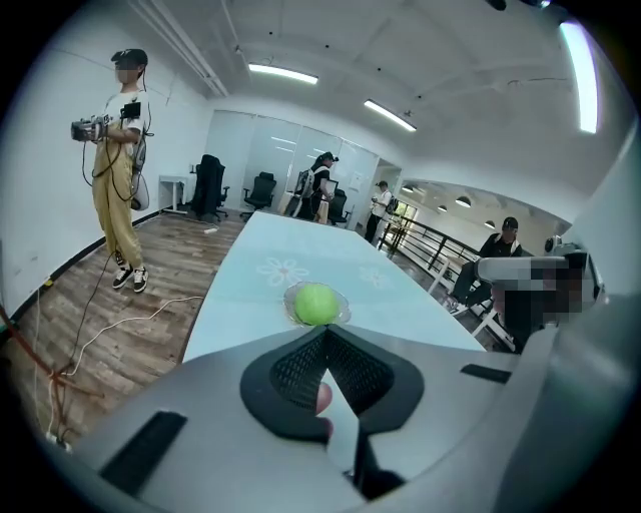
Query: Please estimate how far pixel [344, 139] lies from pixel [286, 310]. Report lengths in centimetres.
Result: 437.9 centimetres
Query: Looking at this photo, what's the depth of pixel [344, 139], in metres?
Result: 3.362 metres
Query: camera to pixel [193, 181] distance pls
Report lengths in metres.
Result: 2.286 metres
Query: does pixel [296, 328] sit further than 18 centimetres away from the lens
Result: yes
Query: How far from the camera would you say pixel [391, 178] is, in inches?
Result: 178.9 inches
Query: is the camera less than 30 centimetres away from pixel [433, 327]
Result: no
